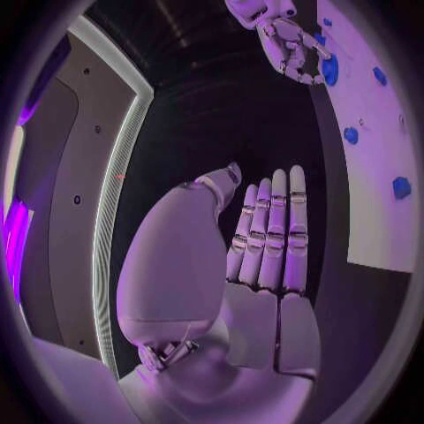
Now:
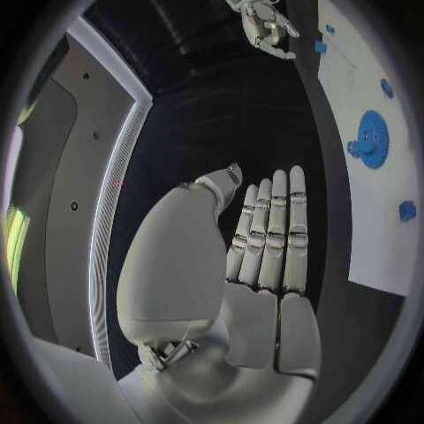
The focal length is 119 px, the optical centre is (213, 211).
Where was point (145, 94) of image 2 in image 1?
[146, 86]
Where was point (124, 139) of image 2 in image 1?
[126, 132]
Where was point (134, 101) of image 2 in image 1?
[135, 94]
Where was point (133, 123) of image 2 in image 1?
[135, 116]
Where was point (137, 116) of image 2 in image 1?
[138, 108]
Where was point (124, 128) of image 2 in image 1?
[125, 121]
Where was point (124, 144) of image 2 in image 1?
[126, 137]
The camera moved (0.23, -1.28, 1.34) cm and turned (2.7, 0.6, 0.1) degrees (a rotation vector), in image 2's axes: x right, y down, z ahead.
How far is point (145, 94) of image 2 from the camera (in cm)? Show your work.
In image 1: (146, 86)
Lens distortion: too large to triangulate
Depth by eye ≈ 114.6 cm
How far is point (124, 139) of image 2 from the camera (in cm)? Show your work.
In image 1: (126, 132)
Lens distortion: too large to triangulate
Depth by eye ≈ 103.0 cm
